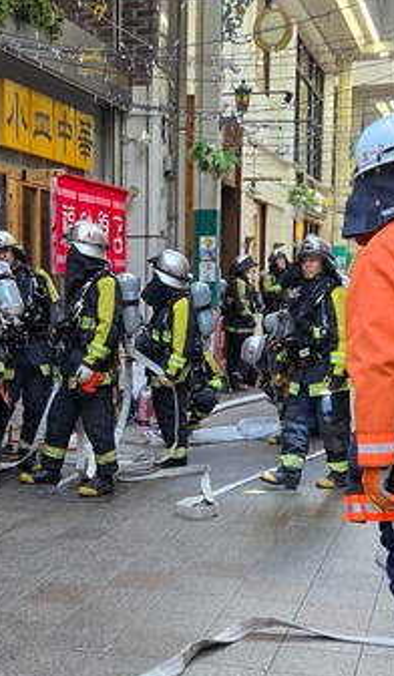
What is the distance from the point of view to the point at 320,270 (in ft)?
27.6

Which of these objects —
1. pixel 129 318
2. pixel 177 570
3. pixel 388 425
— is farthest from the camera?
pixel 129 318

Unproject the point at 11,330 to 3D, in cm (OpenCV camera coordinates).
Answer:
(-157, -6, 869)

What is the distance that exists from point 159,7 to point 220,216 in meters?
4.34

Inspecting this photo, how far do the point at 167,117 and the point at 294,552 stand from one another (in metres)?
10.8

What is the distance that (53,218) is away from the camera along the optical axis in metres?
10.5

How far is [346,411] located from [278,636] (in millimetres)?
3810

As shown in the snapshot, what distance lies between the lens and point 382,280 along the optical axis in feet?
11.0

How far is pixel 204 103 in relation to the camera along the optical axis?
55.9ft

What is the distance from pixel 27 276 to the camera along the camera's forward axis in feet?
28.6

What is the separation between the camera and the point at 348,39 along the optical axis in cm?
3038

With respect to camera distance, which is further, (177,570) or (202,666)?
(177,570)

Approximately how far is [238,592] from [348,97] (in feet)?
98.0

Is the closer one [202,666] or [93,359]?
[202,666]

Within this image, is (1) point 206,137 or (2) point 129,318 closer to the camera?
(2) point 129,318

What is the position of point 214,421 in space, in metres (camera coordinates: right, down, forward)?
(0.20, 1.03, 12.74)

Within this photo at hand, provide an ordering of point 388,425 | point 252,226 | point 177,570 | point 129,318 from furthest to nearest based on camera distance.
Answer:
point 252,226 > point 129,318 > point 177,570 > point 388,425

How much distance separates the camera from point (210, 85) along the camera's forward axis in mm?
17037

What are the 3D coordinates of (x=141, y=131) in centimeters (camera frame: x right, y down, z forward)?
(-82, -296, 1521)

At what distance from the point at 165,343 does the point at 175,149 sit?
25.2ft

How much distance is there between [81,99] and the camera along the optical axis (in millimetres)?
14102

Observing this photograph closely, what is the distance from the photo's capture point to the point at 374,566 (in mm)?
6128

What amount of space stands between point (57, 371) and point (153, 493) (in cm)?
158
